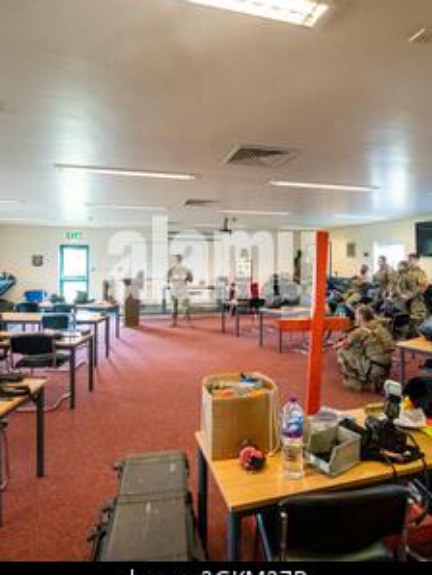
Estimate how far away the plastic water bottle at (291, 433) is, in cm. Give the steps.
Opposite edges: (292, 397), (292, 478)
Real size ≈ 32.7 cm
Size in the image = 478 - 397 = 81 px
Focal length ≈ 360 px
Distance = focal length * real size / size in the image = 360 * 32.7 / 81 = 145.3 cm
